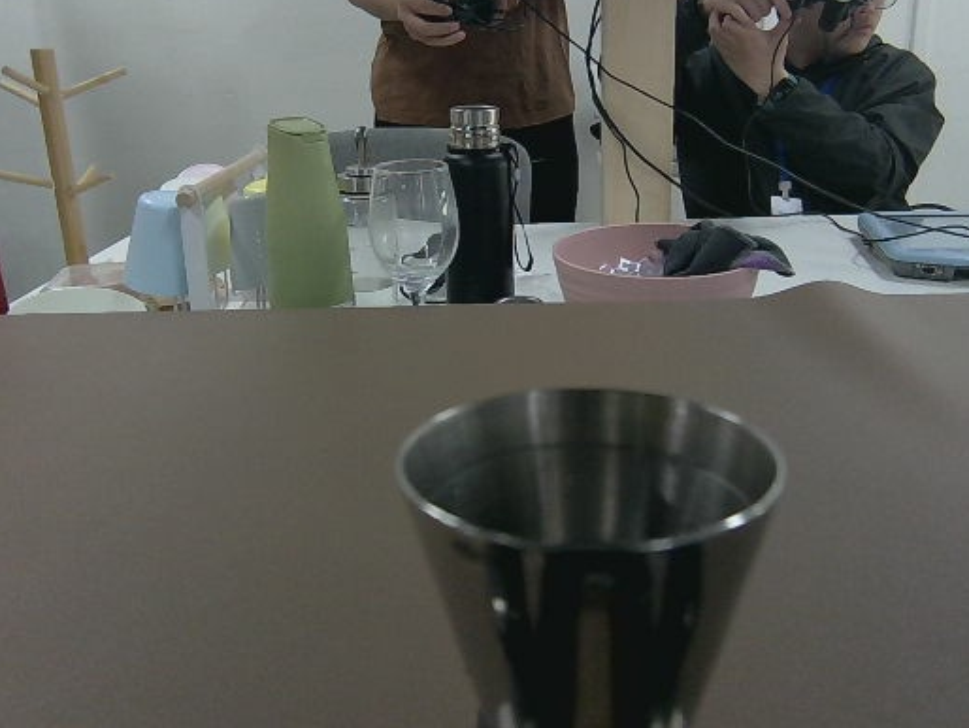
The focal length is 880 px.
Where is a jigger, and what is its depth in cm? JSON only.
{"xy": [566, 468], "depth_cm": 20.5}
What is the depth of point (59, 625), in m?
0.33
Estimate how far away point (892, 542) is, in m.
0.36
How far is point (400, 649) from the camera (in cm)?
30.9
